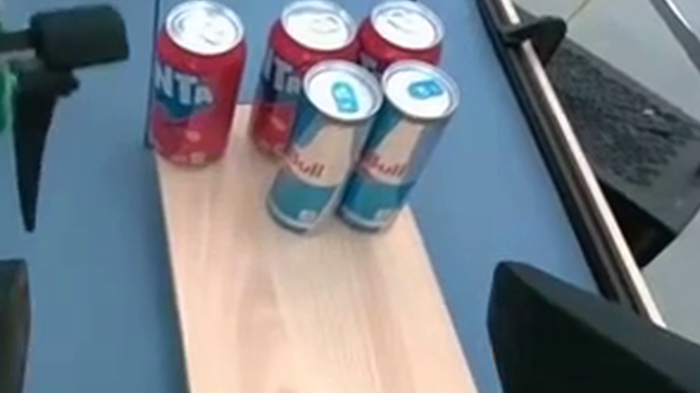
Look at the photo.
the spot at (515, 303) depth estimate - 10.3 cm
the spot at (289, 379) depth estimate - 52.1 cm
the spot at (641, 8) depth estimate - 258.9 cm
